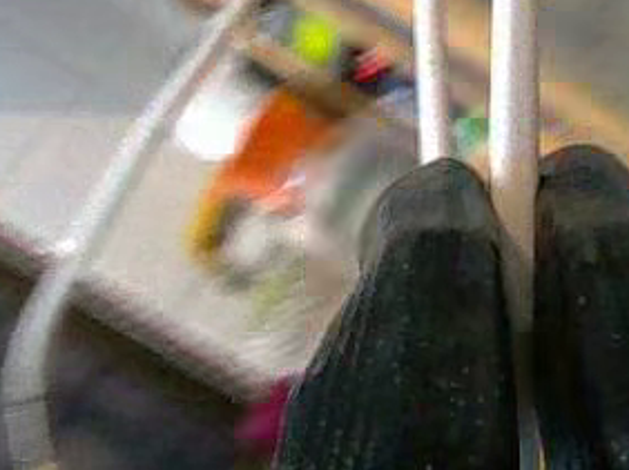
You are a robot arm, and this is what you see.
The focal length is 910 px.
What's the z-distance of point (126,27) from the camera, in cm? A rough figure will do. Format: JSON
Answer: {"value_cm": 96}
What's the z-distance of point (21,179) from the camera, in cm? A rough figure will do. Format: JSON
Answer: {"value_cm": 98}
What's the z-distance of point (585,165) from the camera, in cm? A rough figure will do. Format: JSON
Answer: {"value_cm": 9}
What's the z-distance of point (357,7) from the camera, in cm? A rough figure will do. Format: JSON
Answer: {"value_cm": 42}
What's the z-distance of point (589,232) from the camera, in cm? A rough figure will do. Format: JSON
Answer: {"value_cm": 7}
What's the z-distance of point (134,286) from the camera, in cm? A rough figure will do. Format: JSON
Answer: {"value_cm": 95}
